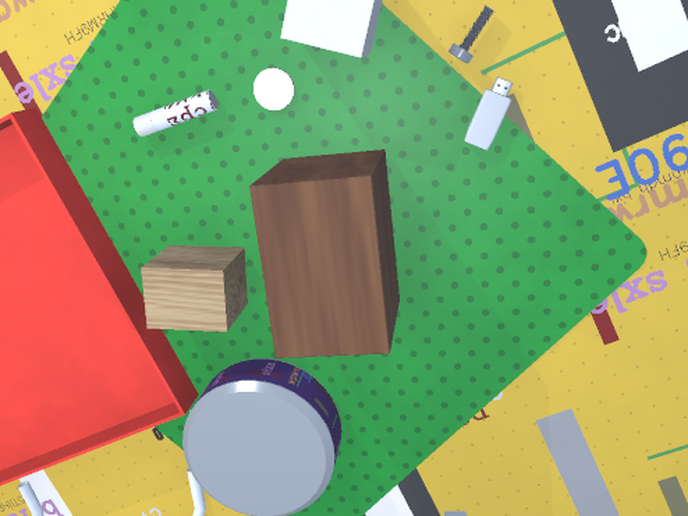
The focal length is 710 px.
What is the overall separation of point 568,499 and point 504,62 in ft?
0.81

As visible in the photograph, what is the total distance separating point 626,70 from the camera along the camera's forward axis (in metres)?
0.33

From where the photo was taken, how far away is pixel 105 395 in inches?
16.81

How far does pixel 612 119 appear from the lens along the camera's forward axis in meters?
0.34

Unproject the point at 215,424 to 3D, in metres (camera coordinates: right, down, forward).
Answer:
(-0.069, 0.089, 0.384)

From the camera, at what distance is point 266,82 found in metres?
0.36

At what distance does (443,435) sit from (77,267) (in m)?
0.23

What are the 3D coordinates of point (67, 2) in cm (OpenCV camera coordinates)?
(-14.1, -13.0, 36.1)

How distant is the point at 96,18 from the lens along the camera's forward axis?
14.23 inches

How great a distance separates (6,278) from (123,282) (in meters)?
0.08

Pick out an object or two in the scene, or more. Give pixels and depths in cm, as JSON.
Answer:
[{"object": "can", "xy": [263, 438], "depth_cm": 38.3}, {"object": "coin", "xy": [273, 88], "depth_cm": 35.7}, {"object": "plug", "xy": [489, 115], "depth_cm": 34.2}, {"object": "battery", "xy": [176, 113], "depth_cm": 35.9}, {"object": "bolt", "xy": [471, 36], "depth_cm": 33.2}, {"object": "block", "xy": [195, 287], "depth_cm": 35.6}]

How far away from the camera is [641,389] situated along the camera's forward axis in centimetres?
38.2

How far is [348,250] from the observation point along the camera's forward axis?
12.15 inches

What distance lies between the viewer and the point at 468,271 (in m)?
0.37
